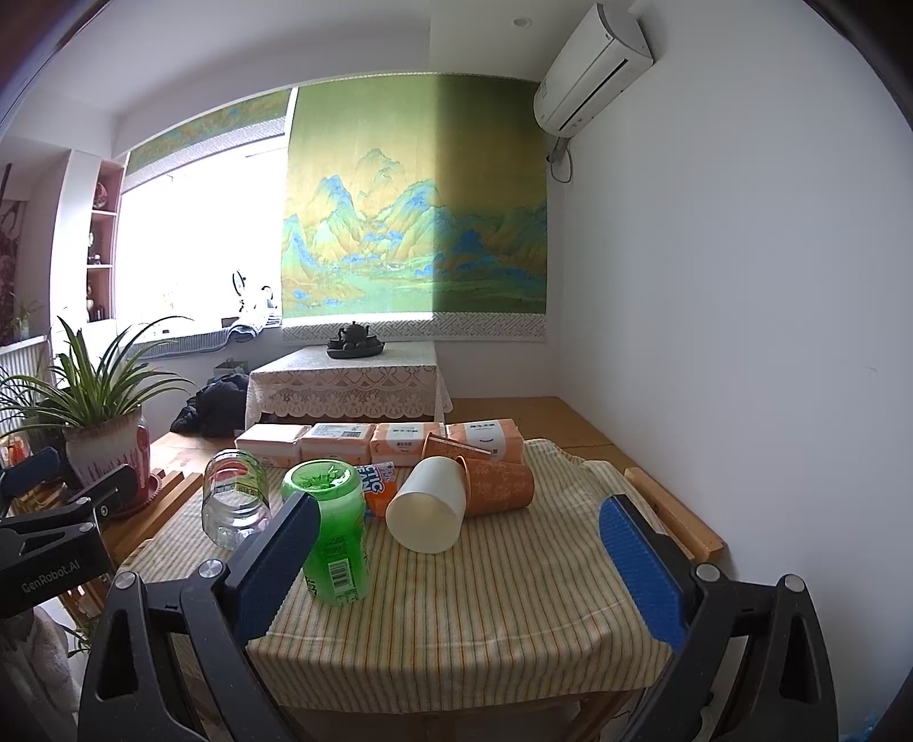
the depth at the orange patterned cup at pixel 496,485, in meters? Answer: roughly 0.381 meters
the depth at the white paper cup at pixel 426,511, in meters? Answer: roughly 0.320 meters
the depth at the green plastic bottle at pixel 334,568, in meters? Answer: roughly 0.245 meters
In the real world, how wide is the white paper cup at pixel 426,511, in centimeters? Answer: roughly 6.8 centimeters
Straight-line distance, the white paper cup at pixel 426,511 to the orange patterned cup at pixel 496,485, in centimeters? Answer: roughly 9.4 centimeters
